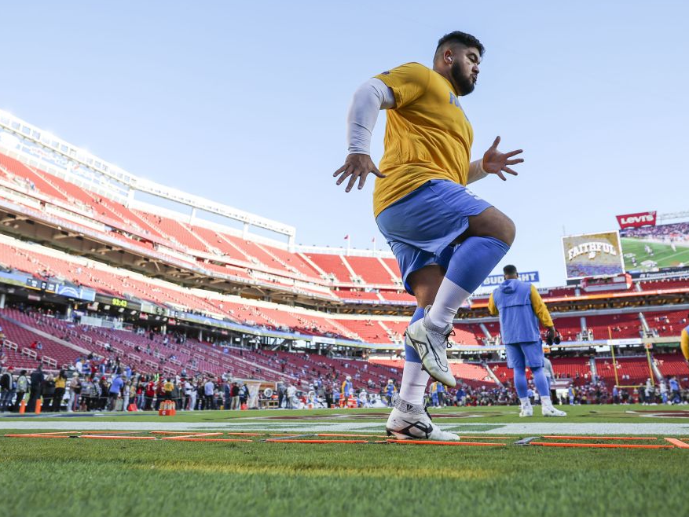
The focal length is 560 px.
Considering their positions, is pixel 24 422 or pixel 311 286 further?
pixel 311 286

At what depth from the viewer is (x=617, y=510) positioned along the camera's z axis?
0.90 metres

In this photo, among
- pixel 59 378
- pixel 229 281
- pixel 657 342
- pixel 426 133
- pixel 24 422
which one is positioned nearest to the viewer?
pixel 426 133

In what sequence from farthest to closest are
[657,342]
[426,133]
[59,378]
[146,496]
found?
[657,342] → [59,378] → [426,133] → [146,496]

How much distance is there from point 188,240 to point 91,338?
55.2ft

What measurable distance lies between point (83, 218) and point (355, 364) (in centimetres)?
1821

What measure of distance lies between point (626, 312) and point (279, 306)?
25.6m

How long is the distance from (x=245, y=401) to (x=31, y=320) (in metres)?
9.34

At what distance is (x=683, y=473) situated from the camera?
126 centimetres

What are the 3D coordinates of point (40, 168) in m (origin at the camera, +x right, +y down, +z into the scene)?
(-17.73, -5.29, 34.91)

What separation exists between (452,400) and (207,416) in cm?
1801

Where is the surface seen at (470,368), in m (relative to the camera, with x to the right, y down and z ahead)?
(8.54, 7.40, 36.80)

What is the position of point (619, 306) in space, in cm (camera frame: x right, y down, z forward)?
(1989, 344, 3834)

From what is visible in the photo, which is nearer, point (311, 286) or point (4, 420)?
point (4, 420)

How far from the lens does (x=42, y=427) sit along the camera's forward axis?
5134 mm

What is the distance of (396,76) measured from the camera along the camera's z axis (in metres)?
2.53

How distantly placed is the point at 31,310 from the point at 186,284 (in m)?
13.5

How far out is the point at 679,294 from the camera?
3596 centimetres

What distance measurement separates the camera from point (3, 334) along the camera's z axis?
66.8 ft

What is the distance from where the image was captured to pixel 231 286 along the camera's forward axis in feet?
135

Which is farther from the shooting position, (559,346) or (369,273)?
(369,273)

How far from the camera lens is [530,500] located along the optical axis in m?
1.00

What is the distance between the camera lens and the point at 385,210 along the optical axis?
8.59ft
